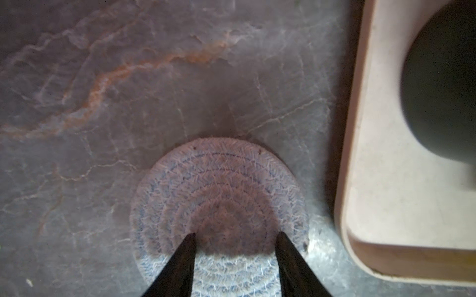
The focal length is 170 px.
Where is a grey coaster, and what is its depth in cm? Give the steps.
Location: (219, 185)
Edge pixels: (129, 217), (307, 217)
Size in the image = 307 - 129 = 178 px
True size ≈ 10.3 cm
Distance from the camera = focal length × true size / size in the image = 170 × 10.3 / 178 = 9.8 cm
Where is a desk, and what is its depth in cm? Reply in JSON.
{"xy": [129, 90], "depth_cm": 9.2}
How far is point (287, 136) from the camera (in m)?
0.09
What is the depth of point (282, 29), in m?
0.09
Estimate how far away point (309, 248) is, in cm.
10.4
